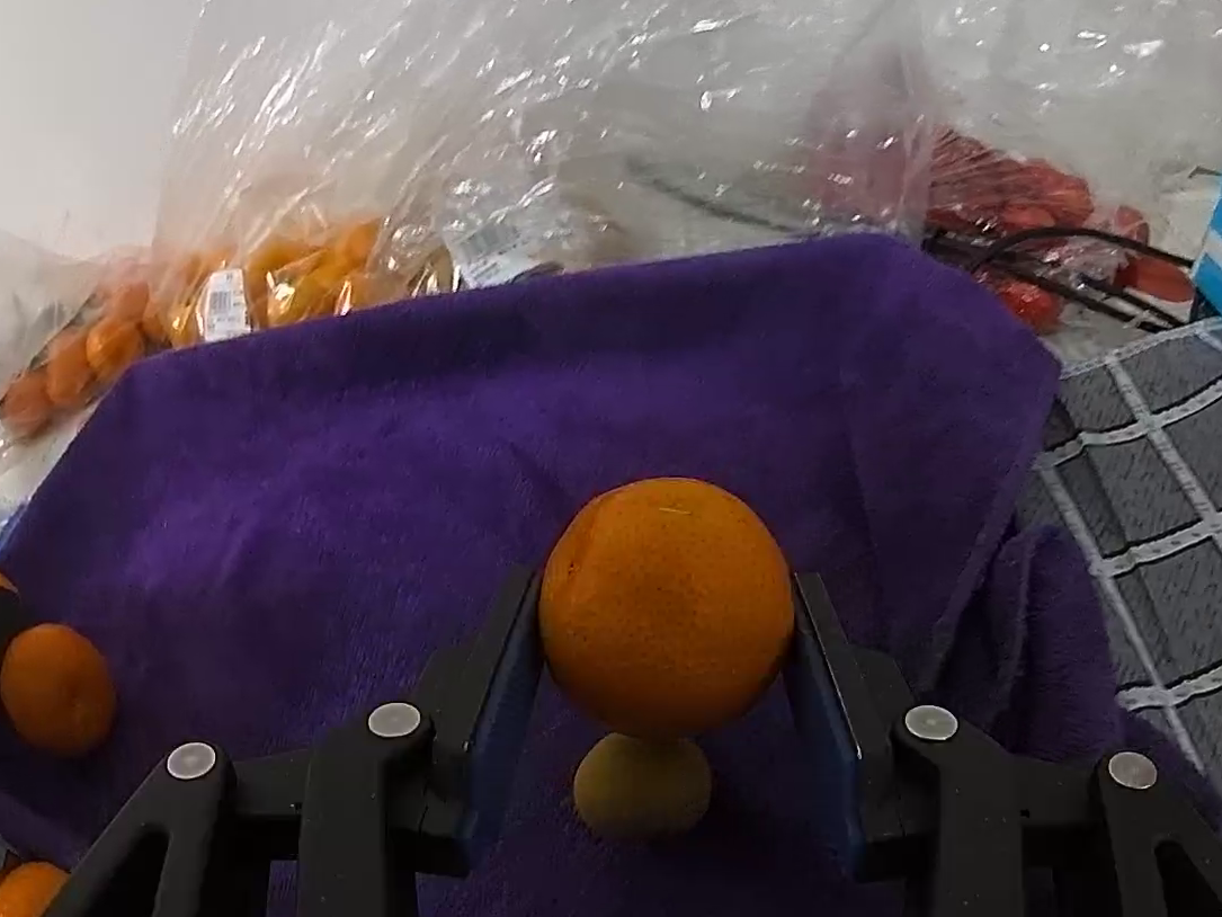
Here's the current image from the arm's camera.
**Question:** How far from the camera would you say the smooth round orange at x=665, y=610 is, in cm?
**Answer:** The smooth round orange at x=665, y=610 lies at roughly 9.8 centimetres from the camera.

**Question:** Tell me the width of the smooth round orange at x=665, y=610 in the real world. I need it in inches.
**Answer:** In reality, the smooth round orange at x=665, y=610 is 1.5 inches wide.

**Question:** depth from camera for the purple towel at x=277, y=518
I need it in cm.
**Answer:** Relative to the camera, the purple towel at x=277, y=518 sits at a depth of 20.4 centimetres.

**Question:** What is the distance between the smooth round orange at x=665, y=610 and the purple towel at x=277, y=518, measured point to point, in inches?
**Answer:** The Euclidean distance from the smooth round orange at x=665, y=610 to the purple towel at x=277, y=518 measures 6.6 inches.

